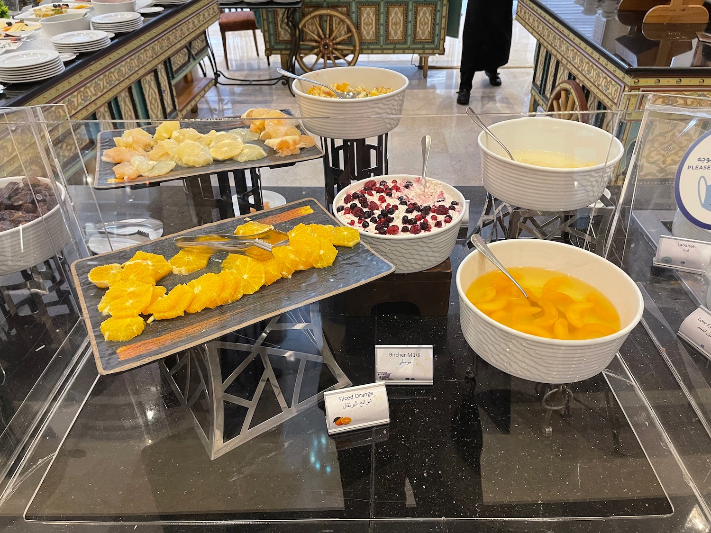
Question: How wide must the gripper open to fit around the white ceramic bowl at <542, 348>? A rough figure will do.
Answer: Around 0.3 m

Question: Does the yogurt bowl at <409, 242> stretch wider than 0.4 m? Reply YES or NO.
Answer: NO

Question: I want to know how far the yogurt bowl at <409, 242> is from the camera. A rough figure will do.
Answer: Around 1.2 m

